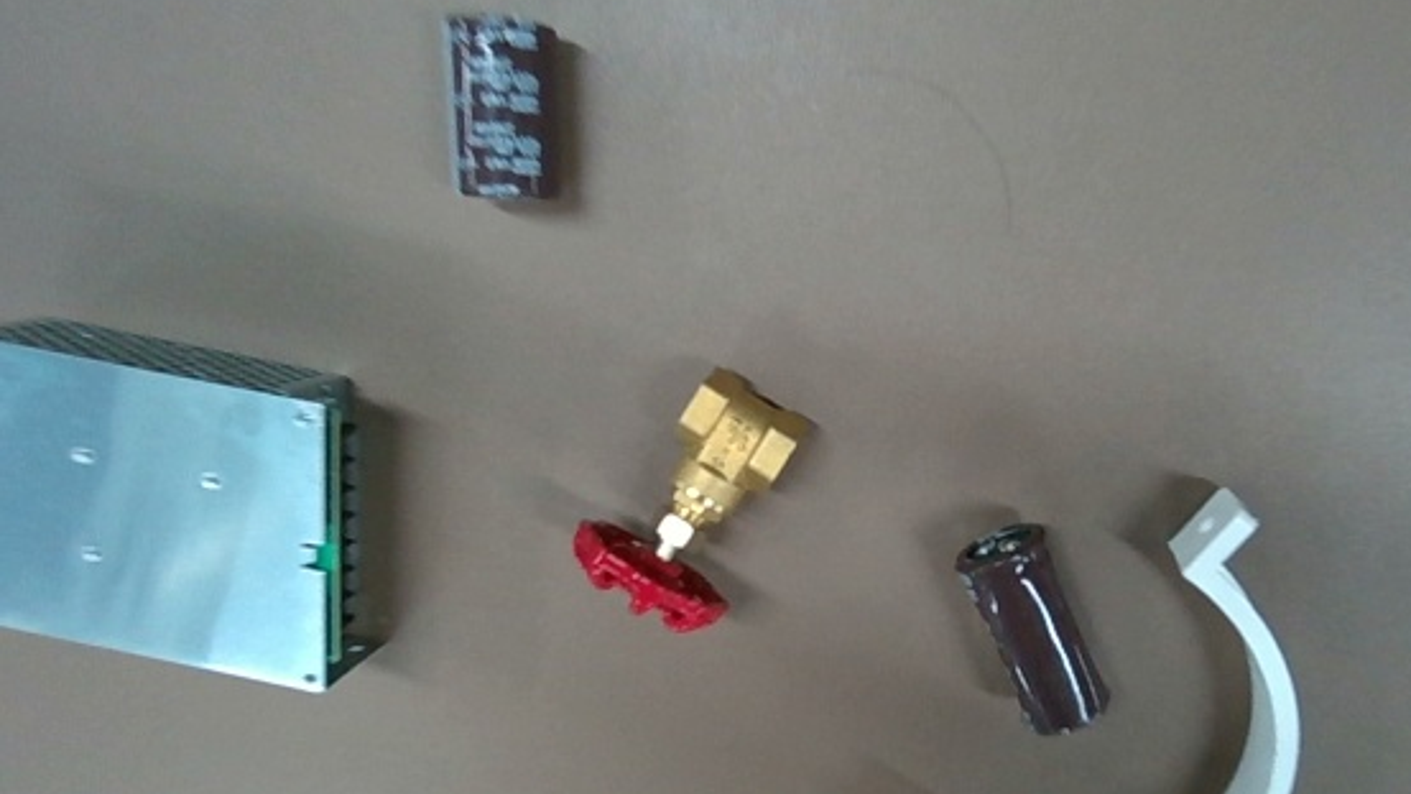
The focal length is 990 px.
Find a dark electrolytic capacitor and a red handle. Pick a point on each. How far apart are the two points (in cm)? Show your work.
Dark electrolytic capacitor: at (1032, 629), depth ≈ 30.1 cm
Red handle: at (641, 568), depth ≈ 29.3 cm
Gap in the image plane ≈ 11.9 cm
Depth gap = 30.1 - 29.3 = 0.8 cm
Total distance = sqrt(gap in the image plane^2 + depth gap^2) = sqrt(11.9^2 + 0.8^2) = 11.9 cm
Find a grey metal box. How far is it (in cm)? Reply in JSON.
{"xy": [179, 542], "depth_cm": 30.9}
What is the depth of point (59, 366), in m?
0.295
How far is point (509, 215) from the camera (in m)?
0.304
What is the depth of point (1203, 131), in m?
0.277
